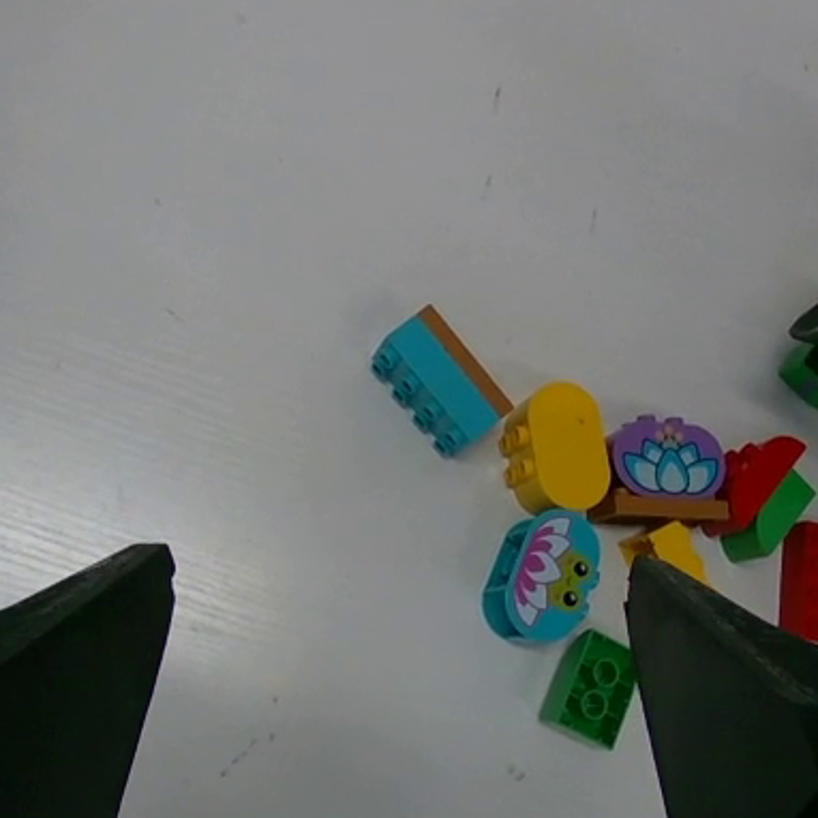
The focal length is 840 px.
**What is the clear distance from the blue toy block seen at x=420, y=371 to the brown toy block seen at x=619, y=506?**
6.4 cm.

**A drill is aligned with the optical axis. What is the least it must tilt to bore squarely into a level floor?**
22°.

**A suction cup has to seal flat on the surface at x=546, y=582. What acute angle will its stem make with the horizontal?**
89°.

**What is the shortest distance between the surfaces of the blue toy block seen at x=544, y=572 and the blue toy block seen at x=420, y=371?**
4.2 cm.

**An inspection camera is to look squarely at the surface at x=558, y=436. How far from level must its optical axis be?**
89°.

